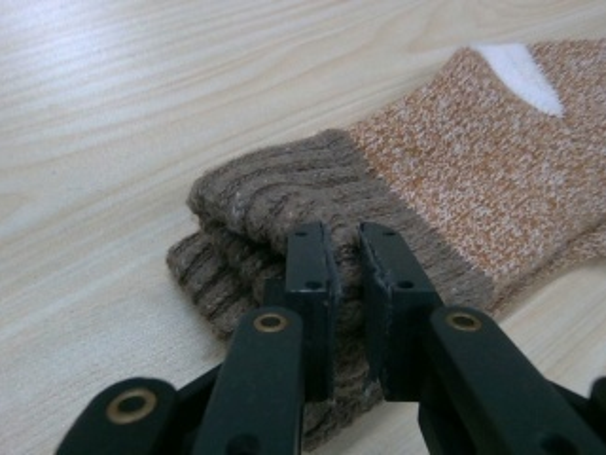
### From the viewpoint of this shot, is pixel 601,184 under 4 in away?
No

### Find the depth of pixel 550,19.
About 25 cm

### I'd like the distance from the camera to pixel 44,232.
About 15 cm

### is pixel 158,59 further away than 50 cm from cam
No

